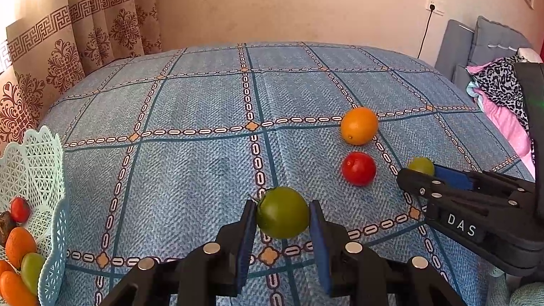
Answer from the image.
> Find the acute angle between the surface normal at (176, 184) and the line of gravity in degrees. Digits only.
0
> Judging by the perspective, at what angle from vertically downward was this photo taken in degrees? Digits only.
43
